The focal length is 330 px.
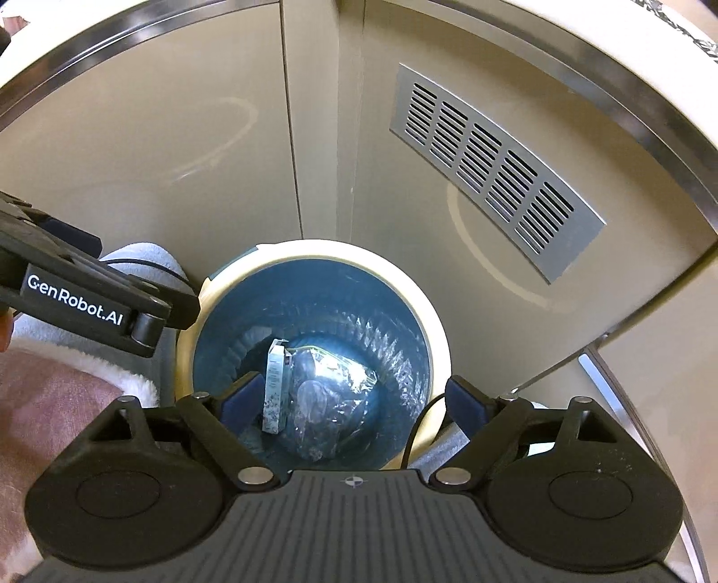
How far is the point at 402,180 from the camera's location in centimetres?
36.1

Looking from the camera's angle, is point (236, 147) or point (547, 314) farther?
point (236, 147)

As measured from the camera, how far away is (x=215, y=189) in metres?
0.39

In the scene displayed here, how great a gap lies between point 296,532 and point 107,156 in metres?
0.37

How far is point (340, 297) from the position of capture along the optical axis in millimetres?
445

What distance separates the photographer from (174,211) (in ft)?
1.22

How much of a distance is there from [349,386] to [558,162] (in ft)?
1.53

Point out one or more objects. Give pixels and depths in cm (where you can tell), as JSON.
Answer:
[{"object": "box", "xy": [274, 390], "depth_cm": 51.4}, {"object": "bin", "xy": [322, 249], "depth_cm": 36.7}, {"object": "black cable", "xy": [415, 426]}, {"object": "bag", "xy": [331, 390], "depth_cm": 54.6}, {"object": "pink fleece garment", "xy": [53, 404]}]

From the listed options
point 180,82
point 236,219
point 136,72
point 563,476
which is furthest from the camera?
point 236,219

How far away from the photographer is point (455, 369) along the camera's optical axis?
471 mm

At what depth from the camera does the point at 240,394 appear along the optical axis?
0.11 m

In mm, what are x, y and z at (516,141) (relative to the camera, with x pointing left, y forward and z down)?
(-117, 208, -117)

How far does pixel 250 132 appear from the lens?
0.35 metres

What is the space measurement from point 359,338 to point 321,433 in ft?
0.56

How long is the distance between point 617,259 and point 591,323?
0.218 feet

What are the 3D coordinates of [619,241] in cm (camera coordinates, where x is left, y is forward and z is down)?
(-17.6, 17.2, -3.9)

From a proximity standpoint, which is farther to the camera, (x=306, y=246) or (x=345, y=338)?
(x=345, y=338)

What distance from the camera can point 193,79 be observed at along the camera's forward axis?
25.1 centimetres
